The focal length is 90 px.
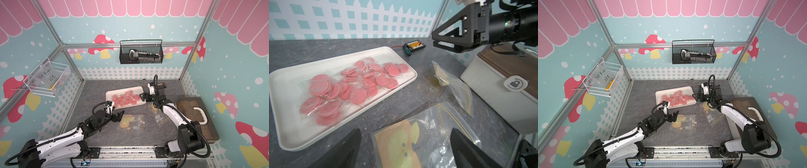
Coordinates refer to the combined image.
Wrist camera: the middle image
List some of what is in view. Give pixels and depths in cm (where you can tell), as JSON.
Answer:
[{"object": "wooden lid", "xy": [513, 66], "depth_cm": 32.9}, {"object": "cookies", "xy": [359, 96], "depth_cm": 26.2}, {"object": "white tray", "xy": [290, 138]}, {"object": "ziploc bag", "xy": [421, 138], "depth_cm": 26.2}, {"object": "green-handled screwdriver", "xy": [407, 51], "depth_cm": 50.3}, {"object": "small black box", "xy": [415, 46], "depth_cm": 57.8}]

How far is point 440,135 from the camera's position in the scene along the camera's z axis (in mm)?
282

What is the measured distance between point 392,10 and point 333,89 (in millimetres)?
504

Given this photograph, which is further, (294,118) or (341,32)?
(341,32)

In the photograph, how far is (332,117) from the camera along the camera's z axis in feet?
0.709

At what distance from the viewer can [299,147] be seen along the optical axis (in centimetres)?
17.2

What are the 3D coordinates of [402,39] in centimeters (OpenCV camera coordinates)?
(-1.9, -25.7, 61.8)

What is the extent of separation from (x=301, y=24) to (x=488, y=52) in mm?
766

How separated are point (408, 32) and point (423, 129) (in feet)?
2.072

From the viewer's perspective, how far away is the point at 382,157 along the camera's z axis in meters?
0.214

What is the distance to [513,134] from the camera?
0.356 metres

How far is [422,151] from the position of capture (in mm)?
242

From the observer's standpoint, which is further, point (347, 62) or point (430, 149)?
point (347, 62)

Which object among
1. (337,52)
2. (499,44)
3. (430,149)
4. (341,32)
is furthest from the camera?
(341,32)

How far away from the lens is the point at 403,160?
217mm

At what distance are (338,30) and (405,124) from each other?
518 millimetres

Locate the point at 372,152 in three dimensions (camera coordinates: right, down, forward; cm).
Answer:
(-7.4, 15.1, 21.5)

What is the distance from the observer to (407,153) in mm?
231
